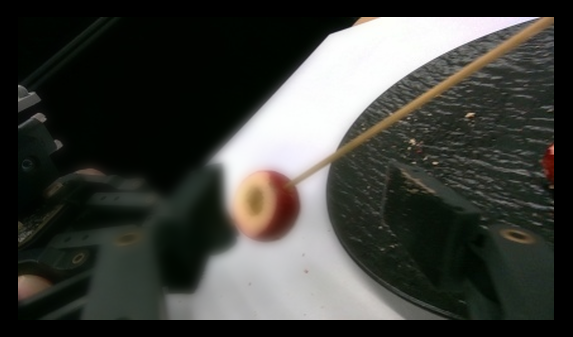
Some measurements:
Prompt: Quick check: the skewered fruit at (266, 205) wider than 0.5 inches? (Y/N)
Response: Y

